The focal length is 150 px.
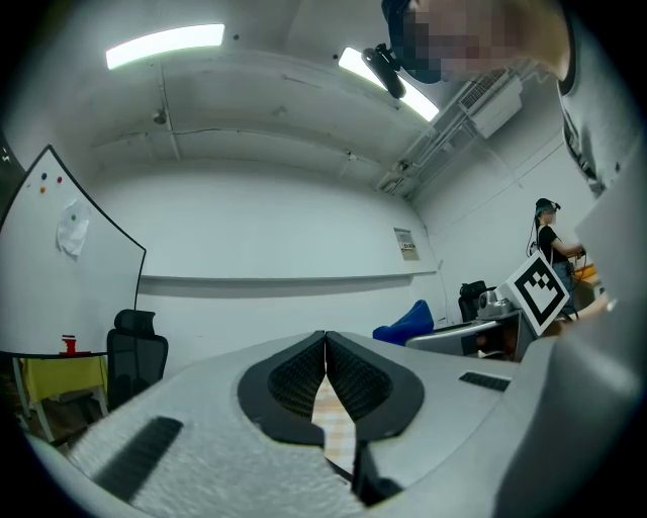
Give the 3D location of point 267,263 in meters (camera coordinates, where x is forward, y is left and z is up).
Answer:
(1.352, 0.499, -0.065)

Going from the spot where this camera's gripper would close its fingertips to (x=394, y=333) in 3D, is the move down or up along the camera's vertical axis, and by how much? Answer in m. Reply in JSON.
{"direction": "down", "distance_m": 0.041}

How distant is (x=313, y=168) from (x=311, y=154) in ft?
0.767

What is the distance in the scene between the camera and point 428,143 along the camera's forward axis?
5.847ft

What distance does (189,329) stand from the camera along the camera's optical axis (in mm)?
1020

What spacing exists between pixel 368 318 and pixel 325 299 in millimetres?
562

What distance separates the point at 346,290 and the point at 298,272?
59.6cm

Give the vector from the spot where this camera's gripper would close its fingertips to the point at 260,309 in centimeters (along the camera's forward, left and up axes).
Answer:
(120.1, 57.5, -43.4)

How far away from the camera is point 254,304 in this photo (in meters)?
1.310

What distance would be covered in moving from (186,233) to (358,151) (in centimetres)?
247.8

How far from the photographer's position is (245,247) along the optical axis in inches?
52.63

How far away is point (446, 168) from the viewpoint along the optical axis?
2.027 meters

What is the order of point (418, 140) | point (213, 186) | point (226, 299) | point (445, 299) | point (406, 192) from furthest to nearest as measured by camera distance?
point (406, 192) > point (445, 299) > point (418, 140) > point (213, 186) > point (226, 299)

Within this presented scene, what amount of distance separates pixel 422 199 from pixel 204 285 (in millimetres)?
3626

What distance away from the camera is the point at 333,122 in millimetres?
1628

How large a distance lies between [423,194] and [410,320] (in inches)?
129.60

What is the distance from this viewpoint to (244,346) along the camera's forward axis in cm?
113.5

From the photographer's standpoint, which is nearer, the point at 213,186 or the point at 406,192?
the point at 213,186

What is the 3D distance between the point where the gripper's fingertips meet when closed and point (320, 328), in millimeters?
1464

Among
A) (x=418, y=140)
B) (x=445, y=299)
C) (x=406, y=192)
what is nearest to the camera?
(x=418, y=140)

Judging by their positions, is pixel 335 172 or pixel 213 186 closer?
pixel 213 186

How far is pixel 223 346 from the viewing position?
3.525ft

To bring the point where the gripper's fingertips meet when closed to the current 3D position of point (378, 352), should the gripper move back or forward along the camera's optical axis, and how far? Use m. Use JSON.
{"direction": "back", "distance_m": 0.042}

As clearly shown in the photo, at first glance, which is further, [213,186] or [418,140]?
[418,140]

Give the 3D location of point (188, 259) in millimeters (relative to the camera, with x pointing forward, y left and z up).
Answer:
(1108, 1190, -27)

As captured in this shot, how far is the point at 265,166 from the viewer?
181.3 centimetres

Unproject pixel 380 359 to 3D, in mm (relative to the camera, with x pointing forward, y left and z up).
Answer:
(61, -28, -48)
